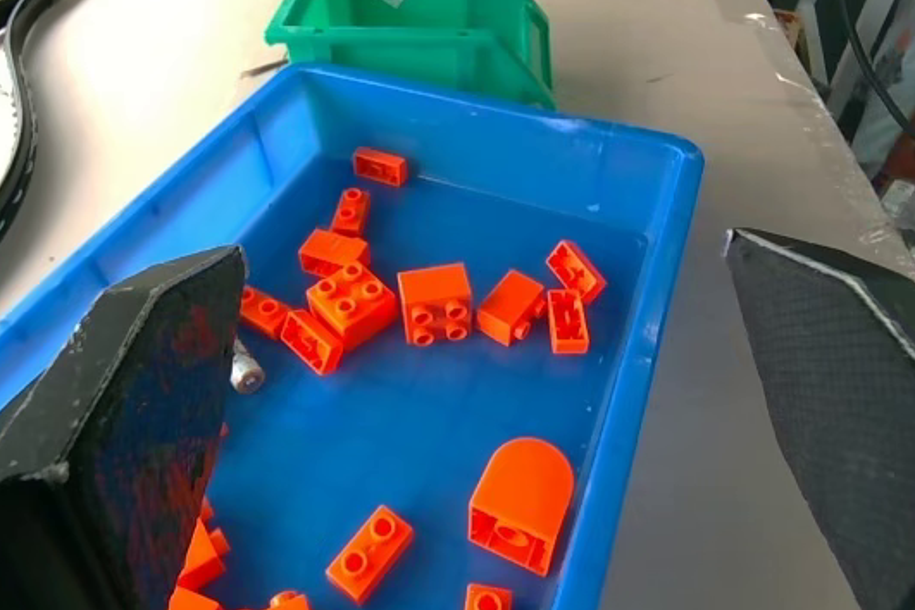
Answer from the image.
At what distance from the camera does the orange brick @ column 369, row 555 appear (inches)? 8.9 inches
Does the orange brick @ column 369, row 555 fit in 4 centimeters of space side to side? yep
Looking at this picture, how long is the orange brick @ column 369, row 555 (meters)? 0.029 meters
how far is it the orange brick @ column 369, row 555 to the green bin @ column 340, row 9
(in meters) 0.342 meters
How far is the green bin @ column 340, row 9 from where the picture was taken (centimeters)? 44.6 centimeters
